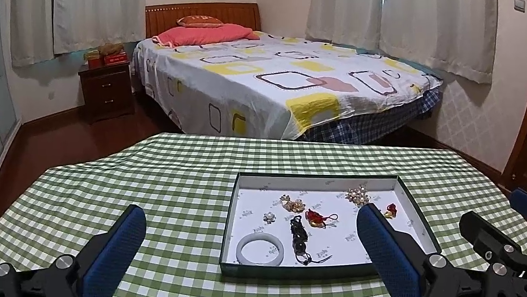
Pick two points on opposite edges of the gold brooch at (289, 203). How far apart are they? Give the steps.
Real size ≈ 4.8 cm
Edge pixels: (280, 200), (304, 209)
Apparent size = √((304 − 280)² + (209 − 200)²) = 26 px
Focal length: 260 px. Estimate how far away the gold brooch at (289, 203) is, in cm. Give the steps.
Distance = focal length × real size / apparent size = 260 × 4.8 / 26 = 48.0 cm
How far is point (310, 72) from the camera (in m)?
1.124
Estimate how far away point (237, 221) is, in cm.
41.8
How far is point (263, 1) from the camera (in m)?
2.810
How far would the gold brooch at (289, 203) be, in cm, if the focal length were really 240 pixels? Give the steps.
Distance = focal length × real size / apparent size = 240 × 4.8 / 26 = 44.3 cm
